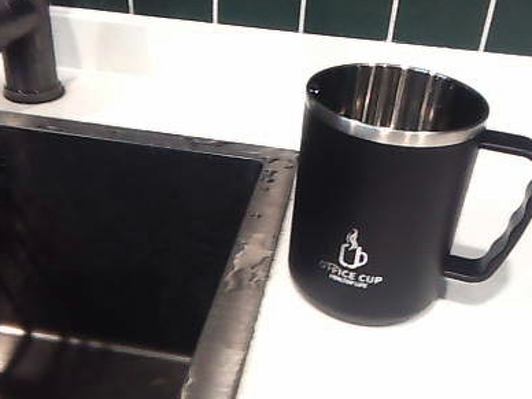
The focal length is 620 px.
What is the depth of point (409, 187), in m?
0.27
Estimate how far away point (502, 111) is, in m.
0.54
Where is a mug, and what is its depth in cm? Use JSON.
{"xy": [392, 137], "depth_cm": 25.6}
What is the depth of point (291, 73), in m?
0.56
